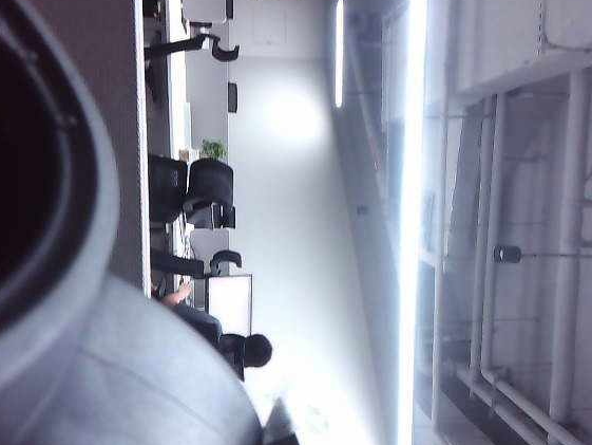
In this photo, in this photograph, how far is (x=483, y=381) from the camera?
3.293 metres

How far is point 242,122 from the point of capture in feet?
15.628

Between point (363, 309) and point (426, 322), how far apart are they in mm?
791

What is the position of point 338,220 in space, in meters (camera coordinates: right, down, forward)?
(0.409, -0.021, 4.626)

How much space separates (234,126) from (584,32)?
3.205 m

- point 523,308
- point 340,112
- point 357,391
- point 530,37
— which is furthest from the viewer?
point 340,112

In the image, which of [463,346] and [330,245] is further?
[330,245]

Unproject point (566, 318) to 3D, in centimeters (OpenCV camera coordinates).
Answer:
(150.6, 53.5, 267.3)

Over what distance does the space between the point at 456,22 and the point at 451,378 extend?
2.517 m

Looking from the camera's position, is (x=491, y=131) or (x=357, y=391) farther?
(x=357, y=391)

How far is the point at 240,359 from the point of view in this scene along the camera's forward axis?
109.98 inches

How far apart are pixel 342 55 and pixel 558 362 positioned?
3559 mm

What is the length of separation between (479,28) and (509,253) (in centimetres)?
139.7

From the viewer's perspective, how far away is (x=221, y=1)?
3269mm

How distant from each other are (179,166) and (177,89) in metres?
1.586

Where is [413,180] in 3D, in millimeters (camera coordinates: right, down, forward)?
(889, -321, 3629)

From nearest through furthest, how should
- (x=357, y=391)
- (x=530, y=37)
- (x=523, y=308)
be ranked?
(x=530, y=37) < (x=523, y=308) < (x=357, y=391)

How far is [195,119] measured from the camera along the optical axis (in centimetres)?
338.0

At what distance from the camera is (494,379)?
3138 mm

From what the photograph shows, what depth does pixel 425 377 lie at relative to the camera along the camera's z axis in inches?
144.92

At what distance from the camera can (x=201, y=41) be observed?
273.2 cm

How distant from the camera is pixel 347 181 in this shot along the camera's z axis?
4.759 meters

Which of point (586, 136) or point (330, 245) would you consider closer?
point (586, 136)
